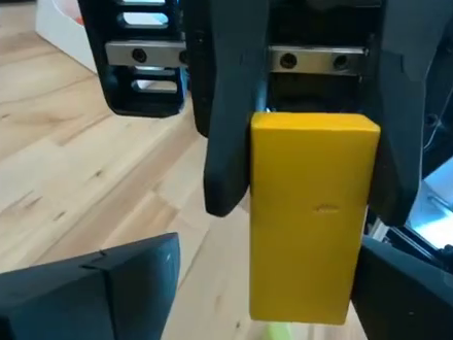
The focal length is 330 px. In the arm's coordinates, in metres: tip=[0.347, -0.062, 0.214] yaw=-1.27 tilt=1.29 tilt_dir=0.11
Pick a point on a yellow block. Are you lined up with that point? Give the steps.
Yellow block: pixel (315, 215)
Where the gripper would land, going straight down: (260, 247)
Offset right in the picture ≈ -0.004 m
Offset up in the picture ≈ -0.010 m (measured parallel to the ground, though from here the point appears above the landing spot)
Picture right, in the arm's axes = (cos(yaw), sin(yaw)) = (cos(-1.27), sin(-1.27)) = (0.296, -0.955)
Picture up, in the arm's axes = (-sin(yaw), cos(yaw)) = (0.955, 0.296)
Move = offset right × picture right + offset up × picture up = -0.004 × (0.296, -0.955) + (-0.010) × (0.955, 0.296) = (-0.011, 0.001) m
Goal = tip + move = (0.347, -0.062) + (-0.011, 0.001) = (0.336, -0.061) m
Distance to move = √((-0.011)² + 0.001²) = 0.011 m
Lined up (within 0.02 m)? 0.011 < 0.02, so yes
